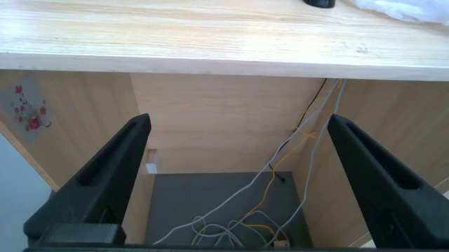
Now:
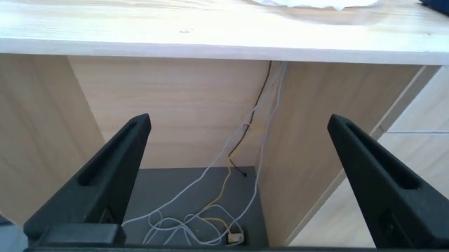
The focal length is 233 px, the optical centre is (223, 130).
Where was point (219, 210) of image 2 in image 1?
[262, 216]
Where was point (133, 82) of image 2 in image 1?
[190, 87]
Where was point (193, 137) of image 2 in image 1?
[238, 142]
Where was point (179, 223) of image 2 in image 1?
[223, 230]
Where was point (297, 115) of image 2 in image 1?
[366, 123]
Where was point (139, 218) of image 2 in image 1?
[183, 225]
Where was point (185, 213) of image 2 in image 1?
[228, 219]
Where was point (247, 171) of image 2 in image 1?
[285, 177]
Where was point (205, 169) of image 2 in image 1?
[243, 174]
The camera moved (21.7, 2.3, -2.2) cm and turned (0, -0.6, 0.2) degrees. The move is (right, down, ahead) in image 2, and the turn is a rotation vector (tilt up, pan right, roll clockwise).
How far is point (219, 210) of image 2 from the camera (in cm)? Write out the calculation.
Match in image 1: (262, 216)
Lens distortion: small
Without the rotation = (262, 216) rotated by (0, 0.6, -0.2) degrees = (265, 216)
Shift in x = 265 - 219 = 46 px
Pixels from centre = 265 - 223 = 42 px
Depth = (focal length * move right - pixels from centre * move ahead) / shift = (233 * 21.7 - 42 * (-2.2)) / 46 = (5056.1 - (-92.4)) / 46 = 5148.5 / 46 = 111.9 cm
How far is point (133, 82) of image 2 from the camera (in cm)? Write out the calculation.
Match in image 1: (190, 87)
Lens distortion: small
Without the rotation = (190, 87) rotated by (0, 0.6, -0.2) degrees = (192, 87)
Shift in x = 192 - 133 = 59 px
Pixels from centre = 192 - 223 = -31 px
Depth = (focal length * move right - pixels from centre * move ahead) / shift = (233 * 21.7 - (-31) * (-2.2)) / 59 = (5056.1 - 68.2) / 59 = 4987.9 / 59 = 84.5 cm
